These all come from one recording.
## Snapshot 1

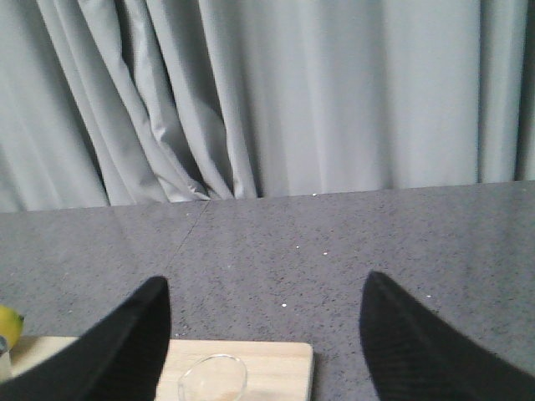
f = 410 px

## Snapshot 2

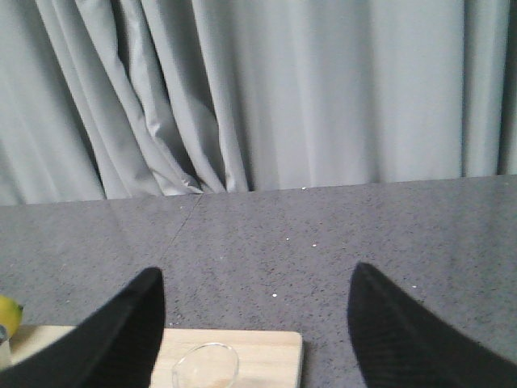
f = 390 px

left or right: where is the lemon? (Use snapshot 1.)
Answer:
Left
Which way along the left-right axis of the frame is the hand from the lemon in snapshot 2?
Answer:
Right
